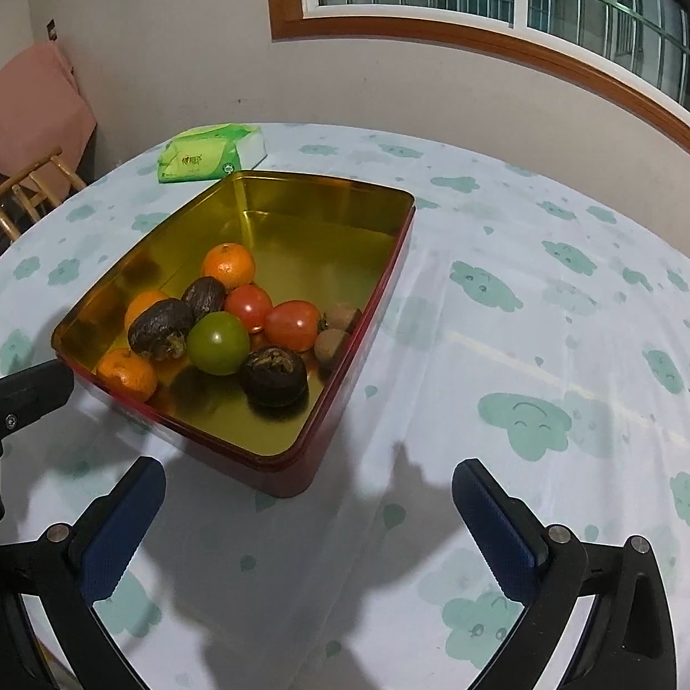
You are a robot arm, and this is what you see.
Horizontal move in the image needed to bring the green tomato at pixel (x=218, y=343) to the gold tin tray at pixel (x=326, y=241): right.
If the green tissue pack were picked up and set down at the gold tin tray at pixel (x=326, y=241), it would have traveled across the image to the right.
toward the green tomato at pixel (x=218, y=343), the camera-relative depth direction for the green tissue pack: closer
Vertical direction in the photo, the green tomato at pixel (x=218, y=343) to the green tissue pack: up.
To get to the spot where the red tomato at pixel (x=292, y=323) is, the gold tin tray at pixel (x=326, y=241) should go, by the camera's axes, 1.0 inches left, 3.3 inches down and 3.5 inches back.
